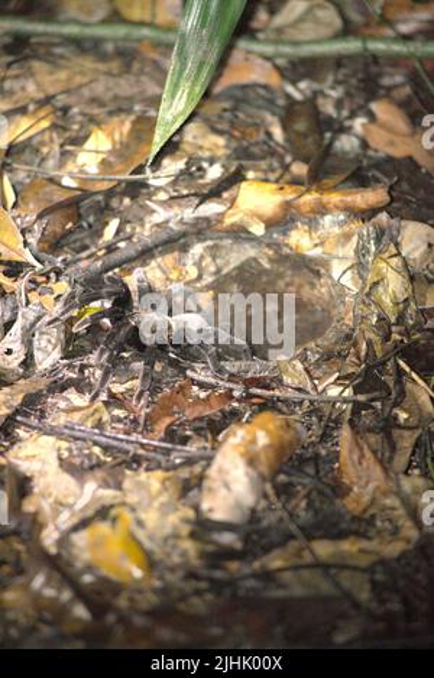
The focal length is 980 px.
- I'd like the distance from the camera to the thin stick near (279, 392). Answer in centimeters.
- 71.8 cm
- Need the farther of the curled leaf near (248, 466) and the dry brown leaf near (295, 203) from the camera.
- The dry brown leaf
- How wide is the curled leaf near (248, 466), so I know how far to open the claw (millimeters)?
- 39 mm
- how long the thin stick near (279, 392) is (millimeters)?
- 145 mm
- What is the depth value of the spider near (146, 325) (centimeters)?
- 75.5 cm
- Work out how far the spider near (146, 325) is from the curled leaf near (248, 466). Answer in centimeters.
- 15.8 cm
